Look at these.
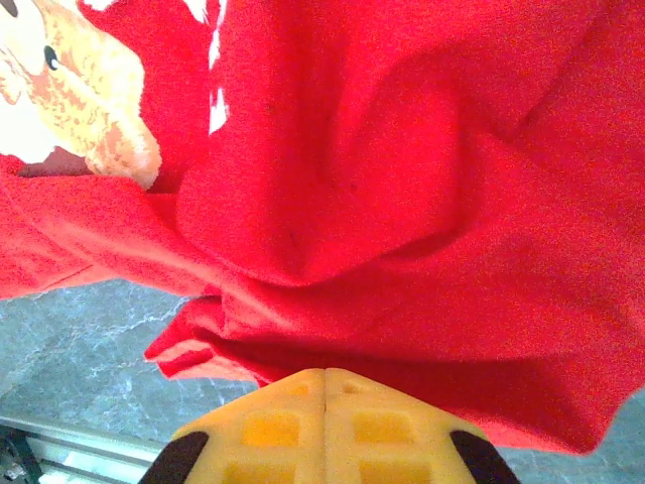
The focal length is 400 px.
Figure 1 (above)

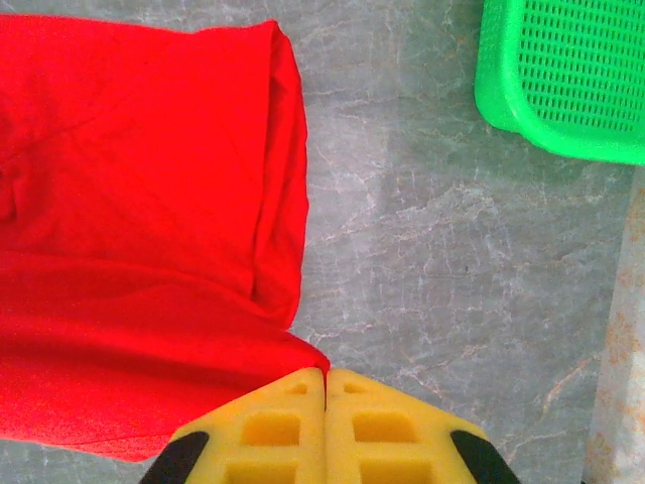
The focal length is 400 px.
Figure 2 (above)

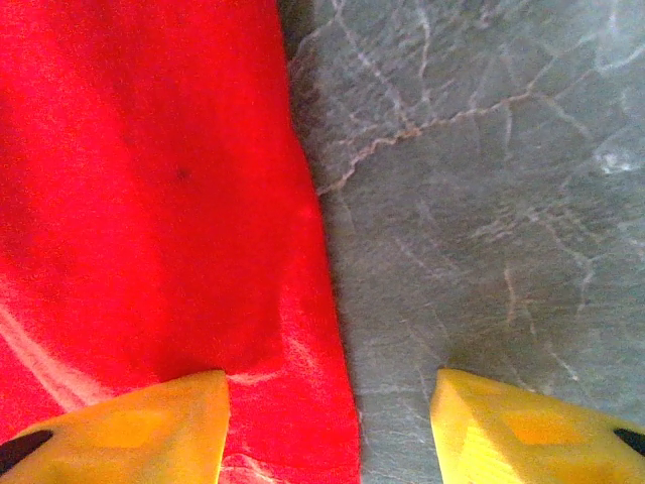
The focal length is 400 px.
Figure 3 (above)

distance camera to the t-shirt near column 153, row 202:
2.9 inches.
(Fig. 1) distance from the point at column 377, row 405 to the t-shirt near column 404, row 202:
2.4 inches.
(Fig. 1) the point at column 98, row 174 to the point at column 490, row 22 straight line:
7.1 inches.
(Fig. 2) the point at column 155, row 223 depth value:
12.1 inches.
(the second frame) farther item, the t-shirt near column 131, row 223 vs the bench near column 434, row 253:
The bench.
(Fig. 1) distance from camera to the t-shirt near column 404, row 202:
4.5 inches.
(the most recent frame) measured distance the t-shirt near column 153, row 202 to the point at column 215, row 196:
0.5 inches.
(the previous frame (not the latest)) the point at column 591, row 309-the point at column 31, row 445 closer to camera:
The point at column 31, row 445.
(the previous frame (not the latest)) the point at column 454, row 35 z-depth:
13.7 inches.
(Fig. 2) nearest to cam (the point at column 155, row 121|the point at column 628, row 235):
The point at column 155, row 121.
